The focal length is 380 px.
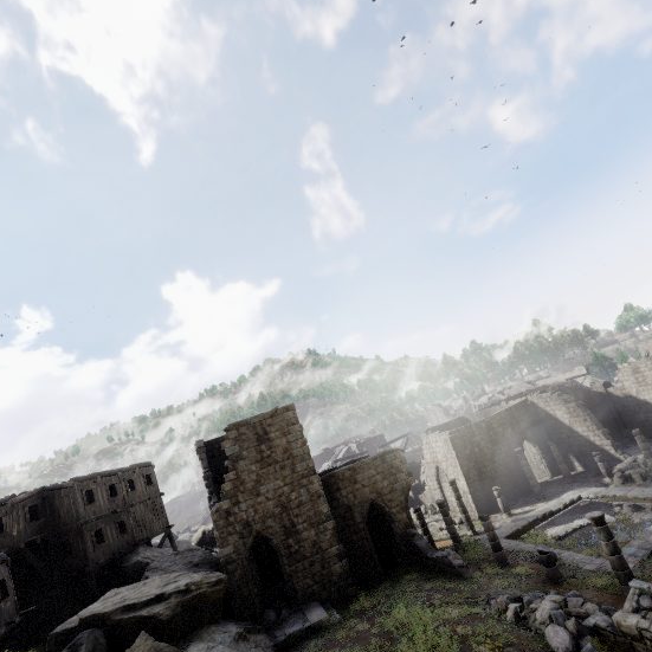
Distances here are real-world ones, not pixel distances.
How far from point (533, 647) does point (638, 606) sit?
131 inches

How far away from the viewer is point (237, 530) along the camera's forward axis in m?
19.1

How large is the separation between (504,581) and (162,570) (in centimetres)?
1860

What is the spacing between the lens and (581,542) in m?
21.6

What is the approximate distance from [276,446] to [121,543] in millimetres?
15967

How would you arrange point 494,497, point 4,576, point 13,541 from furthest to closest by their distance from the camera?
point 494,497 → point 13,541 → point 4,576

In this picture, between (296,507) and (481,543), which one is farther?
(481,543)

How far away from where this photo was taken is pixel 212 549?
32.5 m

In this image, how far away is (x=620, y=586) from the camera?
1534 cm

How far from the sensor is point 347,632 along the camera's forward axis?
15.2 metres

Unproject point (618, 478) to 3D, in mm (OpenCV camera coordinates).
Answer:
(20532, 10924, 27243)

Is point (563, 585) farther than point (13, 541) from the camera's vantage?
No

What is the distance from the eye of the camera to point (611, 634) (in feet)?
38.6

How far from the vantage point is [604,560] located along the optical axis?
18.2 m

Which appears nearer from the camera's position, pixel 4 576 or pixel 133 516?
pixel 4 576

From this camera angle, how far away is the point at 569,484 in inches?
1219

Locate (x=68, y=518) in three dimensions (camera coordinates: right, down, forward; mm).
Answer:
(-17131, 12921, 24167)

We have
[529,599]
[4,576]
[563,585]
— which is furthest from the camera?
[4,576]

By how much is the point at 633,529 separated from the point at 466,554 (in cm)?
897

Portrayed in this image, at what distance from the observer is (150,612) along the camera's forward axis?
15.6 metres

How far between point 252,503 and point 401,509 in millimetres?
9097

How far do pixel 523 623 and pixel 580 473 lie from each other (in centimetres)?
2415

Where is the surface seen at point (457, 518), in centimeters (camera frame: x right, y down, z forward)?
(1054, 1576, 3064)
